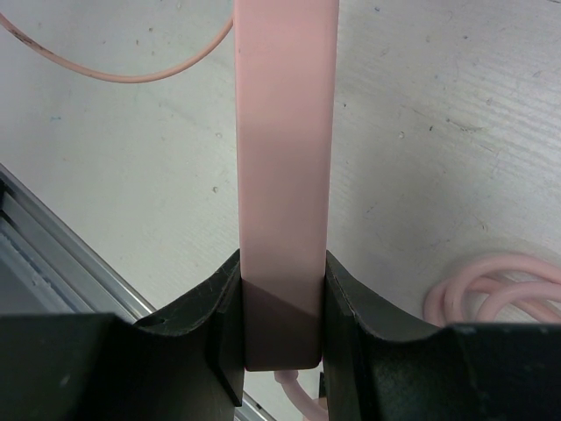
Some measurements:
**Estimate the distance that separates pixel (293, 224) and pixel (412, 98). In centimetres, please. Round it. Digits only.**
11

**Could you estimate how far pixel (230, 189) is from the camera in centimetres? Round it. Digits only.**
23

**Find the distance between pixel (507, 22) and the camera. In centimetres, please. Round it. Digits only.**
15

**Need depth of pixel (358, 193) from the camera. In centimetres, please. Round it. Digits only.**
19

**What's the depth of pixel (412, 98) in this frame in centimetres? Round it. Digits only.**
17

**ok so pixel (478, 268) and pixel (316, 247), which one is further away from the camera in this shot**
pixel (478, 268)

